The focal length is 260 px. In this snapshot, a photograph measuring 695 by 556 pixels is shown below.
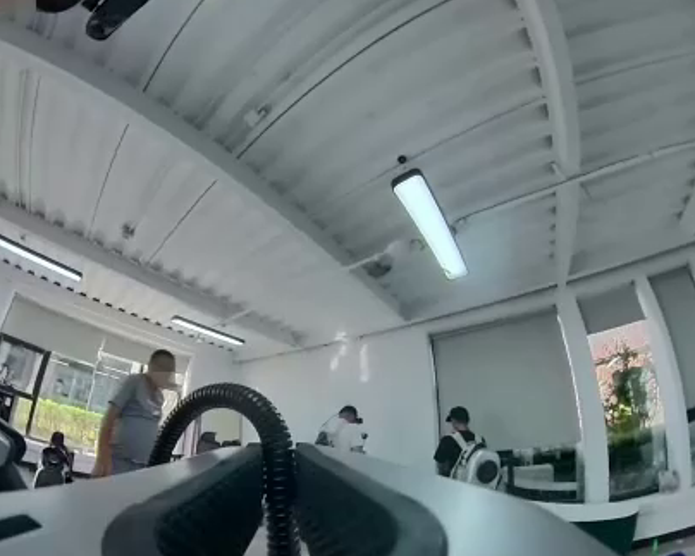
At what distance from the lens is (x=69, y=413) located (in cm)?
218.6

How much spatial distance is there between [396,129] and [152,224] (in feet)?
6.980

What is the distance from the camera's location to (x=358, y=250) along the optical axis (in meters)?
2.490

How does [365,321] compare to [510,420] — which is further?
[365,321]

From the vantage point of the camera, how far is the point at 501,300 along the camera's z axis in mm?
3057

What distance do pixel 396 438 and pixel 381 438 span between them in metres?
0.201

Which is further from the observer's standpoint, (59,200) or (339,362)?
(339,362)

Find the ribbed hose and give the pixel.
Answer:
(222,401)

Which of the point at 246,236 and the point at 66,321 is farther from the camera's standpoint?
the point at 66,321

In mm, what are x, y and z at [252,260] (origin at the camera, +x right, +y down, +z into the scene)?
(-957, -194, 2521)

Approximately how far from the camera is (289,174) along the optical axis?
1.756m

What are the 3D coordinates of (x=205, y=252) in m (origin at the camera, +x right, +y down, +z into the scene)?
(-1.394, -0.297, 2.340)

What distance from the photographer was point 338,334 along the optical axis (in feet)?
12.739

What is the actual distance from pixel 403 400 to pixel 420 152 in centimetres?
268.4

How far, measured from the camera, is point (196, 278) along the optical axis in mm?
2703

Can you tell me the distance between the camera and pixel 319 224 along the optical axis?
2.179 meters

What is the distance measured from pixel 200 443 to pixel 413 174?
4.499m

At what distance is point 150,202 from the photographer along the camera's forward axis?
1.745 m
